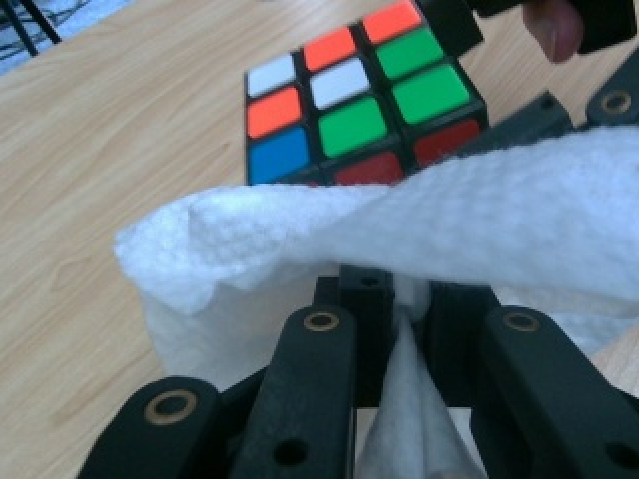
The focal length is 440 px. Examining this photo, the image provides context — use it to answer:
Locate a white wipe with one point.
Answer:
(432, 226)

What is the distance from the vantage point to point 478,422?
72 millimetres

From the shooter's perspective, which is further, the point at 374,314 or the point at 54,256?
the point at 54,256

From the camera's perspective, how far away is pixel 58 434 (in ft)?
0.57

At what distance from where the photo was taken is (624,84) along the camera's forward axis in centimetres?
7.6

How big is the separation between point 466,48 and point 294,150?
0.253 feet

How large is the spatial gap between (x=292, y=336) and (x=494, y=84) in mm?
226

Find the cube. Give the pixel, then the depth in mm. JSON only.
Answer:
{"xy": [362, 94], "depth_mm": 102}

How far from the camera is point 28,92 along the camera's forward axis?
0.31 m

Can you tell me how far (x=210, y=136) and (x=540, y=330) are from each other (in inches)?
8.78

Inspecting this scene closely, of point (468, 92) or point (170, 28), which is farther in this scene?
point (170, 28)

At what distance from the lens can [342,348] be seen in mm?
67

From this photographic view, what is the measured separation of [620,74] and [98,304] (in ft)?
0.68

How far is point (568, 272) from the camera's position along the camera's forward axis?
6.9cm

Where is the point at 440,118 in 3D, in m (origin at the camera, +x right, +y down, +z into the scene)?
(0.025, -0.025, 0.088)

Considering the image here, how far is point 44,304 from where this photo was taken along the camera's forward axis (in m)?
0.21

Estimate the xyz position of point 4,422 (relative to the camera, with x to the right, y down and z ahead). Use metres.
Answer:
(-0.122, 0.072, 0.179)

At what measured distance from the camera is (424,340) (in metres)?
0.08

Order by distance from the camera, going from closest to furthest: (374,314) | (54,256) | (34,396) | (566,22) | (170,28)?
(374,314), (566,22), (34,396), (54,256), (170,28)
